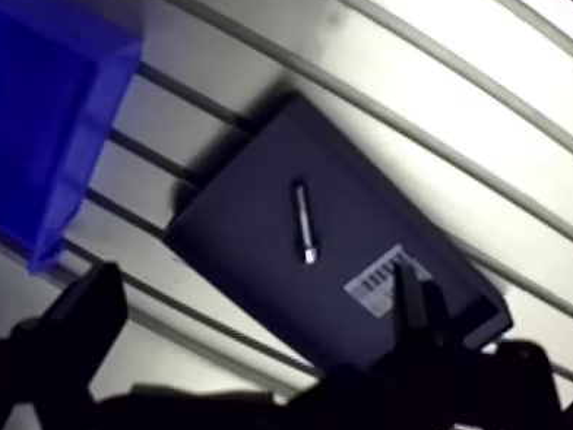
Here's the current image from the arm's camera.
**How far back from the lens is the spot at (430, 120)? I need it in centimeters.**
Seen from the camera, the spot at (430, 120) lies at a depth of 32.8 cm.

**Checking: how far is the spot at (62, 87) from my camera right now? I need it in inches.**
Along the camera's viewing axis, the spot at (62, 87) is 13.6 in out.

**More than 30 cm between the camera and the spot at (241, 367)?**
yes

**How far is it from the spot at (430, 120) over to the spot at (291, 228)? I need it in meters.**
A straight line from the spot at (430, 120) to the spot at (291, 228) would be 0.112 m long.

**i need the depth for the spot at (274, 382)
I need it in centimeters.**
The distance from the camera to the spot at (274, 382) is 43.3 cm.

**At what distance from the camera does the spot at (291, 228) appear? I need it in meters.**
The spot at (291, 228) has a depth from the camera of 0.365 m.

